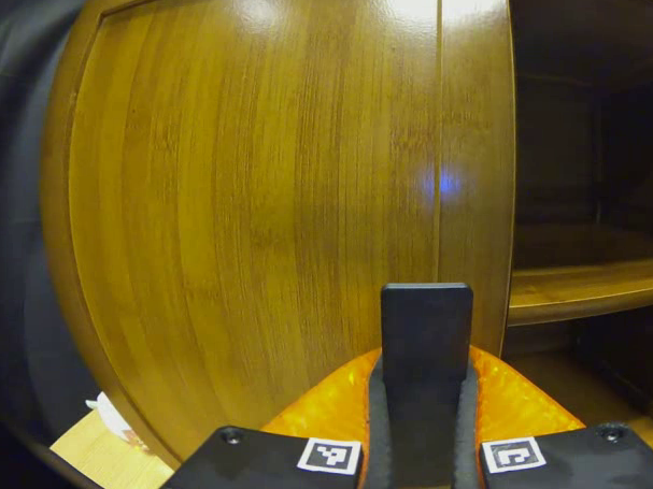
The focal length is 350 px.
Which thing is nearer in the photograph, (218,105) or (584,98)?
(218,105)

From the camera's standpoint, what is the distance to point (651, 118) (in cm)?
23.7

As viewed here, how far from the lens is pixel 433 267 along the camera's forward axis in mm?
134

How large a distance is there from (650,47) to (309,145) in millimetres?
307

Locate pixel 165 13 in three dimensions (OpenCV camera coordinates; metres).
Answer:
(-0.101, -0.130, 0.132)

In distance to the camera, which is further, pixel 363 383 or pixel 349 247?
pixel 349 247

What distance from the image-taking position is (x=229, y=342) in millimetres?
161

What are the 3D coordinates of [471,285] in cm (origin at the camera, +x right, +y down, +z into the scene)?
(5.8, 2.0, 13.1)

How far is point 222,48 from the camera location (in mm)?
131

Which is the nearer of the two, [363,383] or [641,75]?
[363,383]

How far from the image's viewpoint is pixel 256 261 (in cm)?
14.8

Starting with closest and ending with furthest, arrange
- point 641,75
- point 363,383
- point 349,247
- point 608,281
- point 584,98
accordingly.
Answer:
point 363,383, point 349,247, point 608,281, point 641,75, point 584,98

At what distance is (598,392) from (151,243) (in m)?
0.53

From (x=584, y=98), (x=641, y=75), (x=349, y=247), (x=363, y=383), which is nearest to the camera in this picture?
(x=363, y=383)

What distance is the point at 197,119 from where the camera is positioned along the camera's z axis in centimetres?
14.0

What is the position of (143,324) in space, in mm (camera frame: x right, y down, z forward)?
(-106, 54, 172)

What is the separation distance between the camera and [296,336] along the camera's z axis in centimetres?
15.3

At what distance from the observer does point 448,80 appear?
4.50 inches

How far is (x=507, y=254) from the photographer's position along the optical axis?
0.410ft

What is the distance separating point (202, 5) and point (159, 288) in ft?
0.53

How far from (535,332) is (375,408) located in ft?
1.61

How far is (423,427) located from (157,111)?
0.18 m

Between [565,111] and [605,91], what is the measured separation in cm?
7.2
